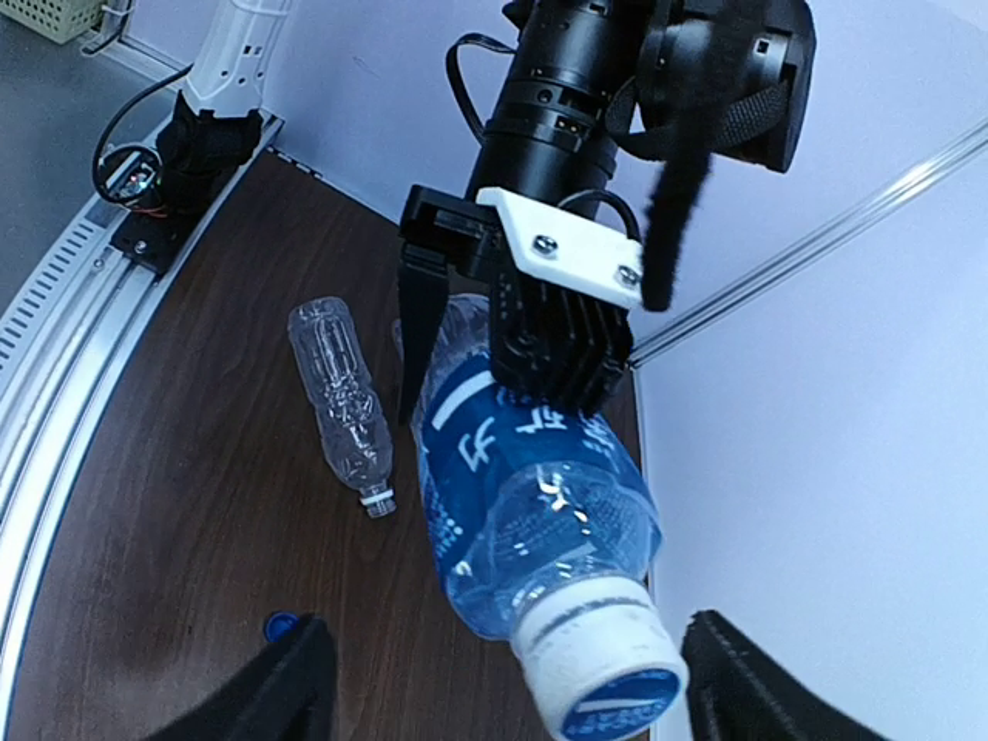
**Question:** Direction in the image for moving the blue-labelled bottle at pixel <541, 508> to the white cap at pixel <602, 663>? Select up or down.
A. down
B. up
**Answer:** A. down

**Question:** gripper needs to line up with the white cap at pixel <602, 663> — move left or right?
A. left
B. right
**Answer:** B. right

